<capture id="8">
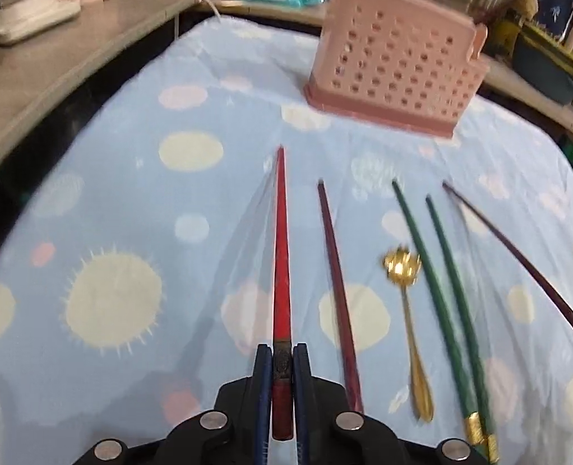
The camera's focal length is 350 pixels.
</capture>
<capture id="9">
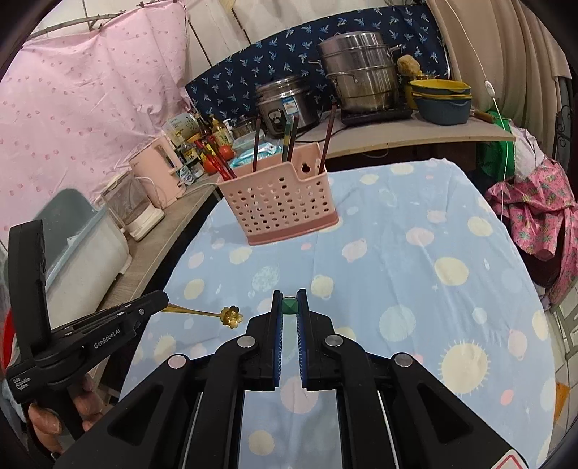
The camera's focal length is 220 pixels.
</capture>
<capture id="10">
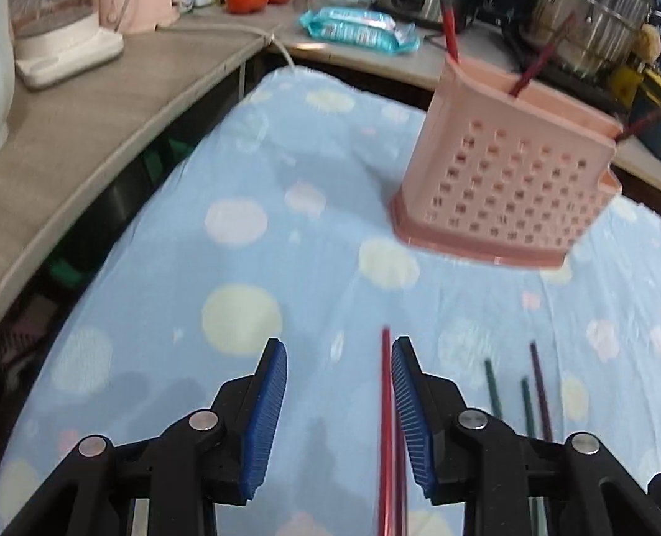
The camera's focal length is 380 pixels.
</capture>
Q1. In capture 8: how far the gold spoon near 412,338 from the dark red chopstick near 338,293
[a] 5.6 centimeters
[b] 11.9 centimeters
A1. [a]

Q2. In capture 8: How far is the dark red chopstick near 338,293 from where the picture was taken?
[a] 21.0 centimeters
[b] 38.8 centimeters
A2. [a]

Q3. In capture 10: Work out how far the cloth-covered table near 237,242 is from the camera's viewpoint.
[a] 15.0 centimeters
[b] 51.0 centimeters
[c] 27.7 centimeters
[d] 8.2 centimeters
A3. [c]

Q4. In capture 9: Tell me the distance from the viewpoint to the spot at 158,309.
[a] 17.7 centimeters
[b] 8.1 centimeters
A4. [a]

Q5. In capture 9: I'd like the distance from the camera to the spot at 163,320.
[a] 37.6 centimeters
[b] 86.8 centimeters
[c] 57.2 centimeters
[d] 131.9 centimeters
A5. [a]

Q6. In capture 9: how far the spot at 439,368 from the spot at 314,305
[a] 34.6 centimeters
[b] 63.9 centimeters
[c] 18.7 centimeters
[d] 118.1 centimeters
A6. [c]

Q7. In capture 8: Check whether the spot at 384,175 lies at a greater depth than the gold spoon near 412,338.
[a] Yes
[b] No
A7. [a]

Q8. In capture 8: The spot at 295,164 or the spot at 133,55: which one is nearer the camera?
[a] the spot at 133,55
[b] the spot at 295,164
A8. [b]

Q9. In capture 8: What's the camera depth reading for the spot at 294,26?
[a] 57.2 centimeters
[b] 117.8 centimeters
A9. [a]

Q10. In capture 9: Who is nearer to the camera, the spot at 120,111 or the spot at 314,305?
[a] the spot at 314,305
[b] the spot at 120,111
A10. [a]

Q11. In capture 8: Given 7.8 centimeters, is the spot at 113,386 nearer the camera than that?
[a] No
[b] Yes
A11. [a]

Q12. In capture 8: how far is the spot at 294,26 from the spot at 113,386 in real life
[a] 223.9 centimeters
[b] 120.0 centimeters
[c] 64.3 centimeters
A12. [c]

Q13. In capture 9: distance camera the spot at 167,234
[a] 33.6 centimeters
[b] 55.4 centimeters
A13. [b]

